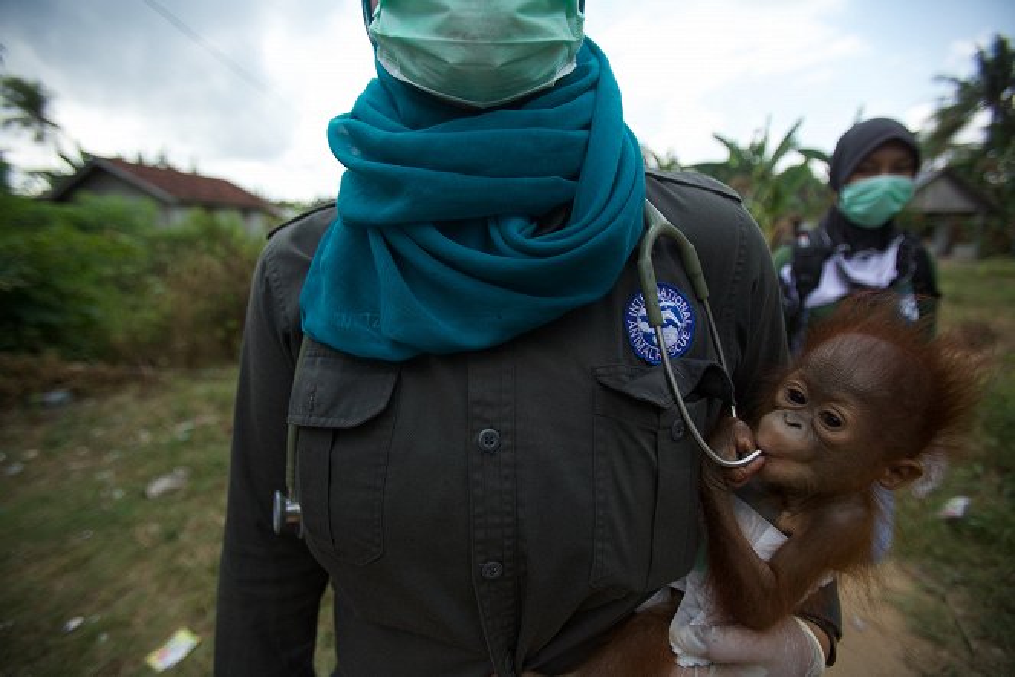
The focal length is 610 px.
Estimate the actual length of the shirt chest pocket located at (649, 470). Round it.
0.15 metres
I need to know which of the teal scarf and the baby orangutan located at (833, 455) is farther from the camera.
the baby orangutan
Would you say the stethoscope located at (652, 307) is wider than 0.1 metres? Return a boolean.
true
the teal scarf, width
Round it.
0.25 metres
